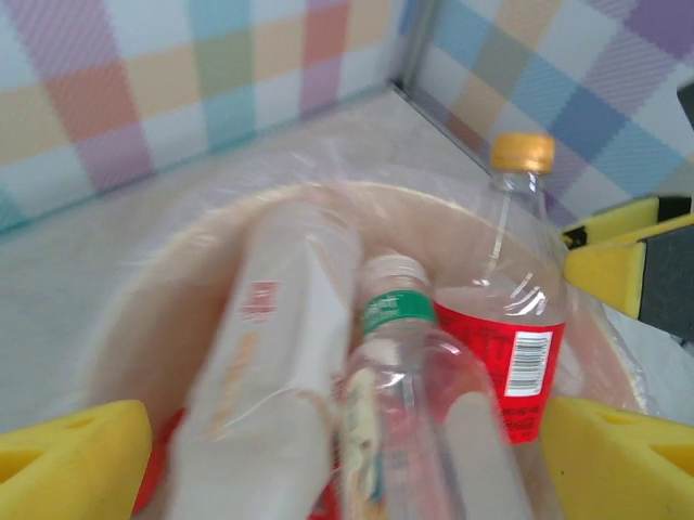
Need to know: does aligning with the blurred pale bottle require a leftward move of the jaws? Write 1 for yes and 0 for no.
1
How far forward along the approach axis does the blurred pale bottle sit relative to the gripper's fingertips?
about 76 mm
